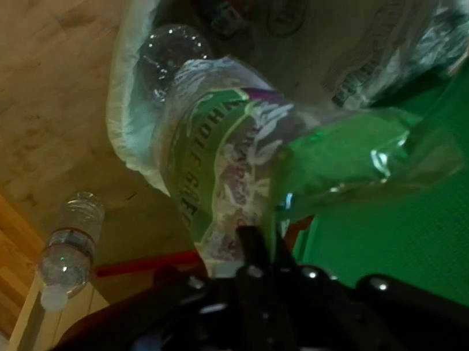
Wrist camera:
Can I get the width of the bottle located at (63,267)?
5.6 centimeters
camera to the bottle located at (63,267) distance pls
48.4 centimeters
